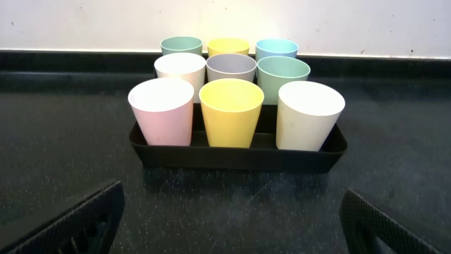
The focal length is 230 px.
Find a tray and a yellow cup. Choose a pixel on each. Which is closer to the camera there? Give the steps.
Tray: pixel (262, 157), depth ≈ 26.6 cm
Yellow cup: pixel (230, 96), depth ≈ 30.2 cm
Depths: 26.6 < 30.2
Closer to the camera: tray
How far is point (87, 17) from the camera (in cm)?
43.5
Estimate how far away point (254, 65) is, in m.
0.33
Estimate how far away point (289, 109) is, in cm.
24.8
